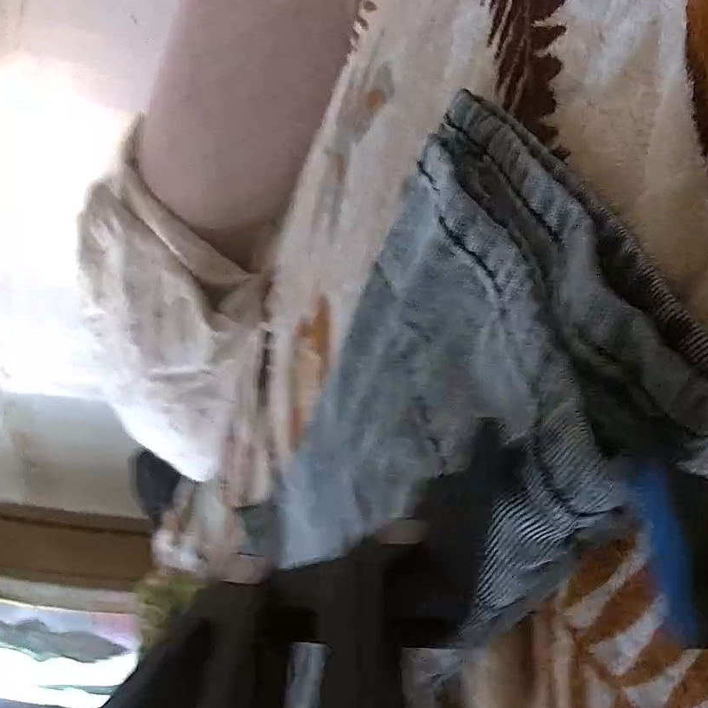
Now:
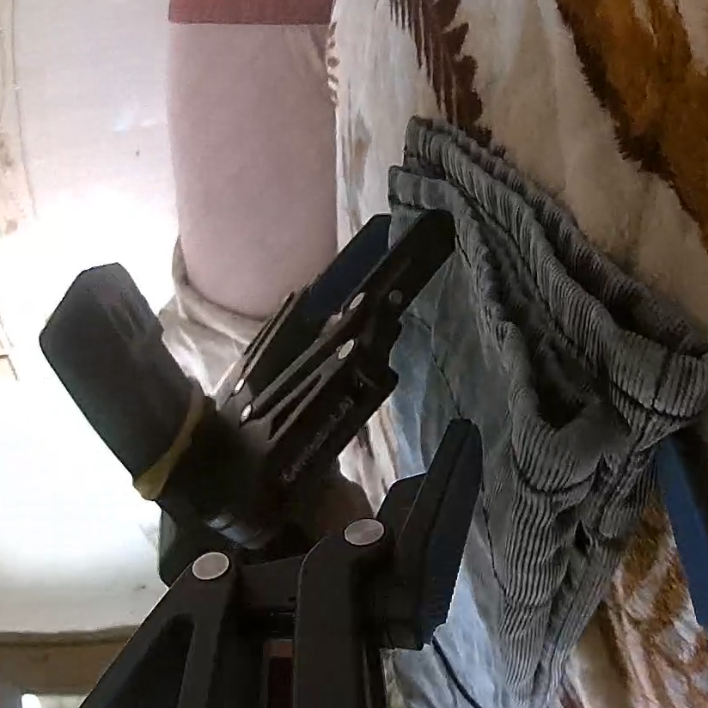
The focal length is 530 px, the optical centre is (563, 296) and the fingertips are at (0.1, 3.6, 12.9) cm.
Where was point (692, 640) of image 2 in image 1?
[633, 654]
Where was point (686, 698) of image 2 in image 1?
out of view
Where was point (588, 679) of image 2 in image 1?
[491, 680]
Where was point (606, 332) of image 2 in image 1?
[646, 349]
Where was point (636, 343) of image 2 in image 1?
[674, 364]
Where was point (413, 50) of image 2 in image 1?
[487, 28]
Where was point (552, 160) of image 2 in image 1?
[627, 181]
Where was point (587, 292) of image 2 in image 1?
[634, 309]
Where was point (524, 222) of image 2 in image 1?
[578, 229]
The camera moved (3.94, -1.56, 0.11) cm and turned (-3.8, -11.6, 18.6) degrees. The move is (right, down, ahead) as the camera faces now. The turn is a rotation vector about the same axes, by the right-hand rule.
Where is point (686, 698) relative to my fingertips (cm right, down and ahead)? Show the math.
Same point in image 1: out of view, so can't triangulate
Depth ≈ 11.6 cm
Right of the camera ≈ 3.5 cm
Down from the camera ≈ 11.5 cm
Offset = (right, down, depth) - fingertips = (3.5, 11.5, 11.6) - (0.1, 3.6, 12.9) = (3.4, 7.9, -1.3) cm
Would the fingertips close on that exact spot? no
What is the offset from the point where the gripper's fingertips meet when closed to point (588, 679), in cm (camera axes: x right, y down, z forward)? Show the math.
Same point in image 1: (491, 680)
Lens distortion: significant, but it mostly cancels in the depth
With the camera's turn undone = (491, 680) rotated by (3.8, 11.6, -18.6) degrees = (715, 621)
Shift in x = 715 - 588 = 127 px
Pixels from centre = 715 - 563 = 152 px
Depth = (focal length × move right - pixels from centre × move ahead) / shift = (530 × 3.94 - 152 × 0.11) / 127 = (2088.2 - 16.72) / 127 = 2071.48 / 127 = 16.3 cm
Right of the camera ≈ 1.0 cm
Down from the camera ≈ 14.6 cm
Offset = (right, down, depth) - fingertips = (1.0, 14.6, 16.3) - (0.1, 3.6, 12.9) = (0.9, 11.0, 3.4) cm
Would the fingertips close on that exact spot? no
